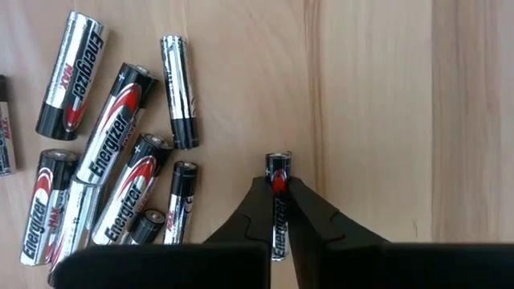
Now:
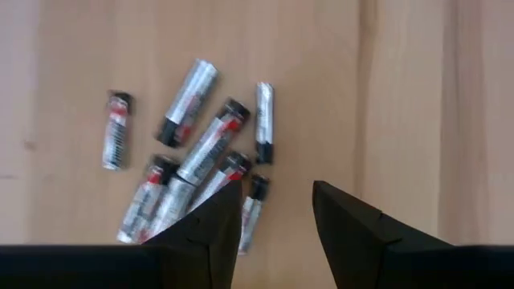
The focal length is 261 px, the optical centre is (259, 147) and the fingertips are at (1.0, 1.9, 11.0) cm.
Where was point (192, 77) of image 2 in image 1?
[65, 41]
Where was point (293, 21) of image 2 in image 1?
out of view
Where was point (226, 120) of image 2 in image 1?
[121, 96]
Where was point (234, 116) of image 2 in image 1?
[132, 90]
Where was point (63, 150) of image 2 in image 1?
out of view
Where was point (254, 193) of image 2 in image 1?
[177, 189]
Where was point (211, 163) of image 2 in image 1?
[115, 154]
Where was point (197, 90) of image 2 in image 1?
[74, 59]
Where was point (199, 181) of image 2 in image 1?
[103, 179]
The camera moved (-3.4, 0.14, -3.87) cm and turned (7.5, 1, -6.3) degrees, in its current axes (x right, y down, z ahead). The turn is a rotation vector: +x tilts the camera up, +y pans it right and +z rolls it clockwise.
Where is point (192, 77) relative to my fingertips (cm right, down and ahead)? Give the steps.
Same point in image 1: (65, 41)
Lens distortion: small
Without the rotation = (65, 41) rotated by (-7.5, -1, 6.3) degrees = (78, 58)
Disparity in x = 78 - 192 = -114 px
Pixels from centre = 78 - 259 = -181 px
Depth = (focal length · move right - pixels from centre · move ahead) / disparity = (261 · (-3.4) - (-181) · (-3.87)) / (-114) = (-887.4 - 700.47) / (-114) = -1587.87 / (-114) = 13.9 cm
Right of the camera = (x - centre x) · depth / focal length = (192 - 259) · 13.9 / 261 = -3.6 cm
Down from the camera = (y - centre y) · depth / focal length = (77 - 147) · 13.9 / 261 = -3.7 cm
From the fingertips = (right, down, depth) - fingertips = (-3.6, -3.7, 13.9) - (1.0, 1.9, 11.0) = (-4.6, -5.6, 2.9) cm
Between the fingers? no
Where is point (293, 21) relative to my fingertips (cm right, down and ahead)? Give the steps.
Same point in image 1: out of view, so can't triangulate
Estimated depth ≈ 14.3 cm
Right of the camera = (x - centre x) · depth / focal length = (293 - 259) · 14.3 / 261 = 1.9 cm
Down from the camera = (y - centre y) · depth / focal length = (21 - 147) · 14.3 / 261 = -6.9 cm
From the fingertips = (right, down, depth) - fingertips = (1.9, -6.9, 14.3) - (1.0, 1.9, 11.0) = (0.9, -8.8, 3.3) cm
Between the fingers? no
